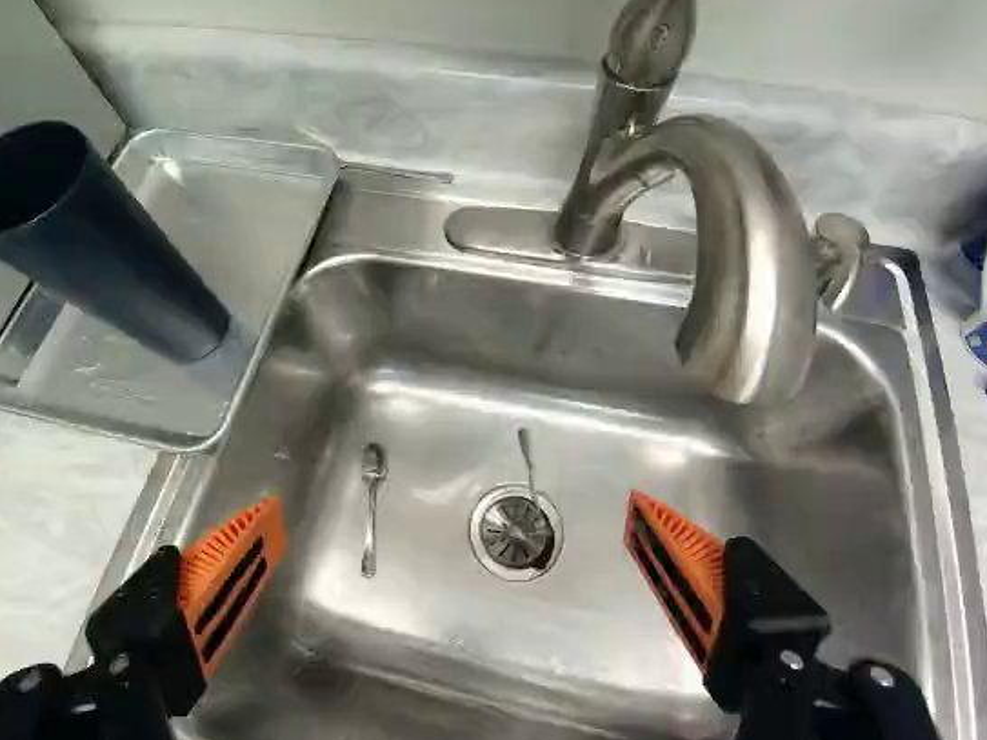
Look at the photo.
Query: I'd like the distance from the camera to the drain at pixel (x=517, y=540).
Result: roughly 539 millimeters
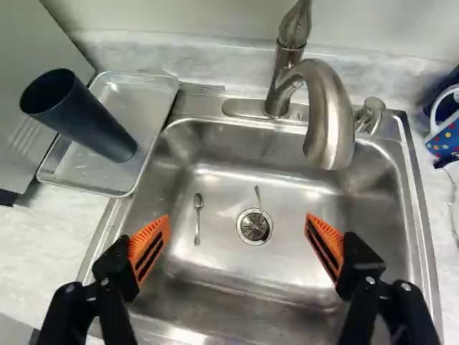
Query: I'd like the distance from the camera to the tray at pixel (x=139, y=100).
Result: roughly 455 millimeters
